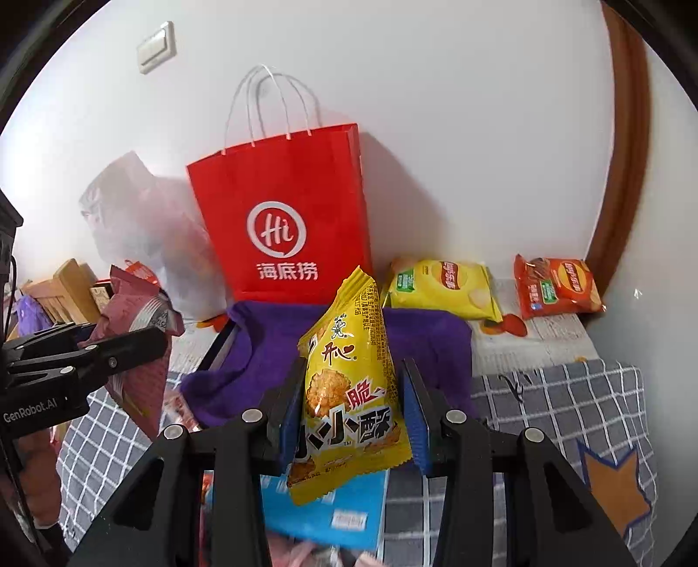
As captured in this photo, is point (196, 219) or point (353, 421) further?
point (196, 219)

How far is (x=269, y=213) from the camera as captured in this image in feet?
1.051

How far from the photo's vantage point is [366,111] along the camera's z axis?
0.311 metres

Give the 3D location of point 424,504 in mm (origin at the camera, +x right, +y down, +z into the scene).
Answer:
(67, 201, 196)

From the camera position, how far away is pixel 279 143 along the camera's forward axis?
0.258m

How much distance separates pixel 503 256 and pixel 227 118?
0.529 meters

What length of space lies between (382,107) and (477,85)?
0.473 ft

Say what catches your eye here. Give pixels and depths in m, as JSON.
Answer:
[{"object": "yellow crisp bag", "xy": [441, 288], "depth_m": 0.391}, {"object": "orange-red crisp bag", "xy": [556, 286], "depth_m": 0.366}]

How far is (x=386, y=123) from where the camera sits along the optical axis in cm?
32.2

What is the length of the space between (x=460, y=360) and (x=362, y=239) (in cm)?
19.1

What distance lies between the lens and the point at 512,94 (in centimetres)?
25.5

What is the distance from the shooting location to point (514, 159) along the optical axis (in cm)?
32.4

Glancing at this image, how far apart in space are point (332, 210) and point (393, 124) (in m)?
0.163

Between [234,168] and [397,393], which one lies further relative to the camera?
[234,168]

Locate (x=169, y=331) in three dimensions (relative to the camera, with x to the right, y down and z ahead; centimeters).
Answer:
(-11.5, 2.1, 13.7)

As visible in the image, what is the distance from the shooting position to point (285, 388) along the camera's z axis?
3.62 inches

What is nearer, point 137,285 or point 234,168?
point 137,285

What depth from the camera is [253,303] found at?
40.8 cm
